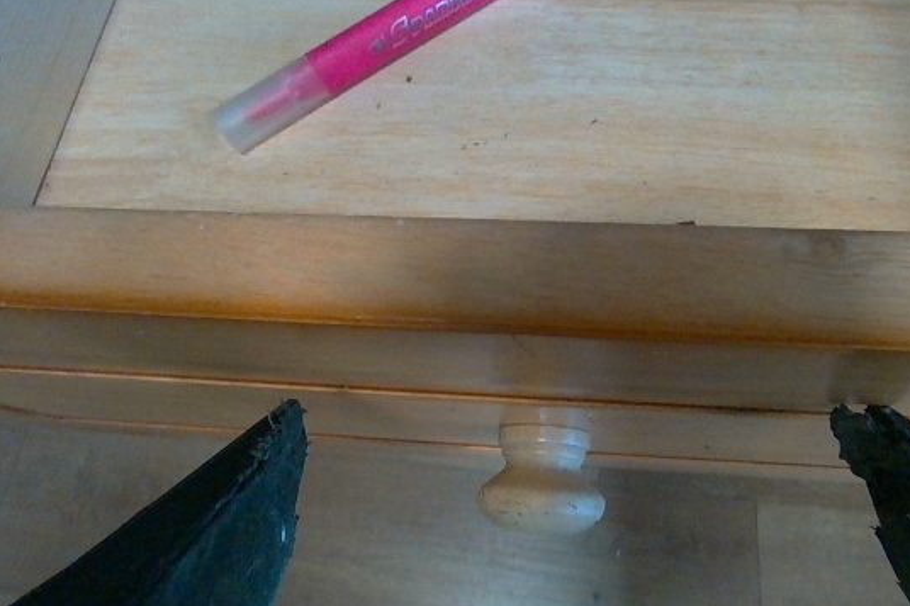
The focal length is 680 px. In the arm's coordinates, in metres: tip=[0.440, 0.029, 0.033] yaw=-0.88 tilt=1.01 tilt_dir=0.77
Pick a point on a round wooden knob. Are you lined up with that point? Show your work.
Round wooden knob: pixel (542, 476)
Going straight down, the gripper lands at: (567, 416)
Offset right in the image ≈ -0.006 m
Offset up in the image ≈ -0.004 m
Image right, in the arm's axes = (cos(yaw), sin(yaw)) = (cos(-0.88), sin(-0.88)) = (0.637, -0.771)
Image up, in the arm's axes = (-sin(yaw), cos(yaw)) = (0.771, 0.637)
Move = offset right · image right + offset up · image up = -0.006 · (0.637, -0.771) + (-0.004) · (0.771, 0.637) = (-0.007, 0.002) m
New position = tip + move = (0.440, 0.029) + (-0.007, 0.002) = (0.433, 0.031) m
Distance to move = √((-0.007)² + 0.002²) = 0.007 m
Lined up (within 0.02 m)? 0.007 < 0.02, so yes
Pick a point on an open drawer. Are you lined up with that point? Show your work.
Open drawer: pixel (481, 275)
Going straight down, the gripper lands at: (567, 416)
Offset right in the image ≈ -0.009 m
Offset up in the image ≈ 0.008 m
Image right, in the arm's axes = (cos(yaw), sin(yaw)) = (cos(-0.88), sin(-0.88)) = (0.637, -0.771)
Image up, in the arm's axes = (-sin(yaw), cos(yaw)) = (0.771, 0.637)
Move = offset right · image right + offset up · image up = -0.009 · (0.637, -0.771) + 0.008 · (0.771, 0.637) = (0.000, 0.012) m
New position = tip + move = (0.440, 0.029) + (0.000, 0.012) = (0.440, 0.041) m
Distance to move = √(0.000² + 0.012²) = 0.012 m
Lined up (within 0.02 m)? 0.012 < 0.02, so yes
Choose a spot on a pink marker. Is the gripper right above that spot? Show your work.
Pink marker: pixel (396, 28)
Going straight down, the gripper lands at: (567, 416)
Offset right in the image ≈ -0.053 m
Offset up in the image ≈ 0.138 m
Image right, in the arm's axes = (cos(yaw), sin(yaw)) = (cos(-0.88), sin(-0.88)) = (0.637, -0.771)
Image up, in the arm's axes = (-sin(yaw), cos(yaw)) = (0.771, 0.637)
Move = offset right · image right + offset up · image up = -0.053 · (0.637, -0.771) + 0.138 · (0.771, 0.637) = (0.073, 0.129) m
New position = tip + move = (0.440, 0.029) + (0.073, 0.129) = (0.513, 0.158) m
Distance to move = √(0.073² + 0.129²) = 0.148 m
Lined up (within 0.02 m)? 0.148 ≥ 0.02, so no
